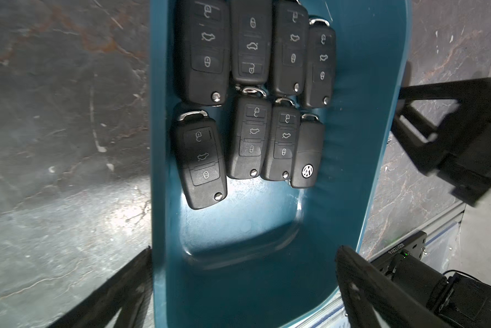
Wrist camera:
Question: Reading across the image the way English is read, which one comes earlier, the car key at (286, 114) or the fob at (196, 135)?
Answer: the fob

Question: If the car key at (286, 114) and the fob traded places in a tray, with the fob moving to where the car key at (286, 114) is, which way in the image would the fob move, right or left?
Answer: right

